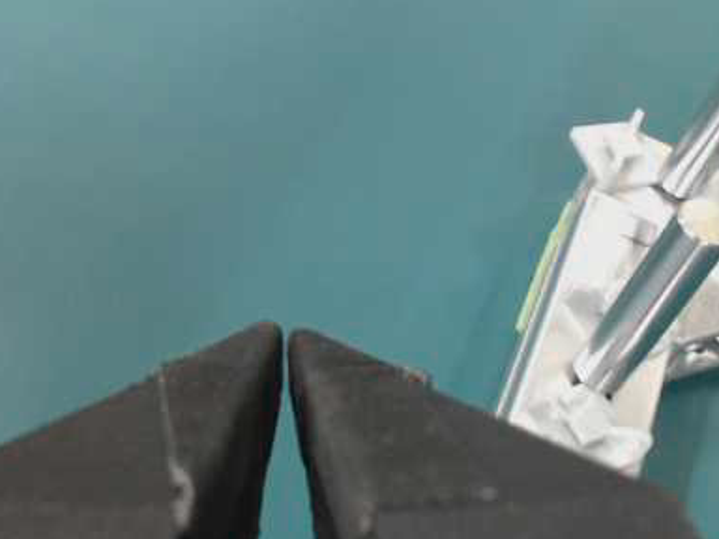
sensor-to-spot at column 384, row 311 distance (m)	0.312
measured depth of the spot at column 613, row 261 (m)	0.294
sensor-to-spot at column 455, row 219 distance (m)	0.343
